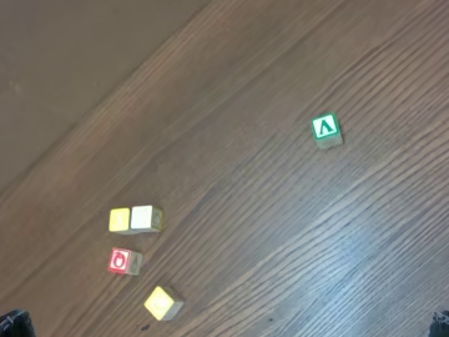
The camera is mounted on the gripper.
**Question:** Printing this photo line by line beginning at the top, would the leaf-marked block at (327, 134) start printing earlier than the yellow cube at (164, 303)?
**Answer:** yes

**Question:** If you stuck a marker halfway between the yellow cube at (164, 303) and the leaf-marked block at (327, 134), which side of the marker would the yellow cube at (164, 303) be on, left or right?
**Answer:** left

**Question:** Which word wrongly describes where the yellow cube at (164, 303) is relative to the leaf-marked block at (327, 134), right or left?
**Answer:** right

